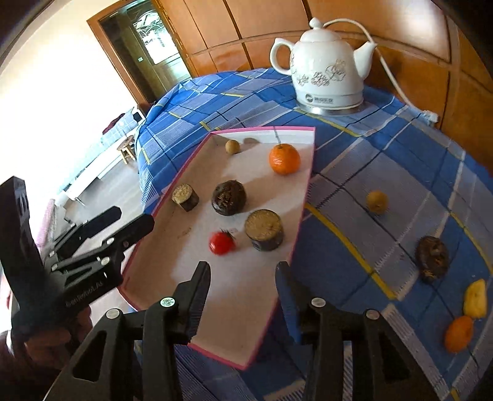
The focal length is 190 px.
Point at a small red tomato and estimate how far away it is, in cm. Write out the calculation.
Pixel: (221, 242)
Edge pixels: (209, 245), (234, 239)
Span in the image = √((234 − 209)² + (245 − 239)²) = 26 px
Real span ≈ 2.7 cm
Distance = focal length × real span / span in the image = 190 × 2.7 / 26 = 19.7 cm
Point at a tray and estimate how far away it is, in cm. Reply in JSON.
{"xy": [242, 299], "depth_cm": 17.1}
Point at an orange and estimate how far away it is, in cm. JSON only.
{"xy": [285, 160], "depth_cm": 22.2}
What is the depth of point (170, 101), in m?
0.696
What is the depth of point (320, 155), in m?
0.246
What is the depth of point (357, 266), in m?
0.154
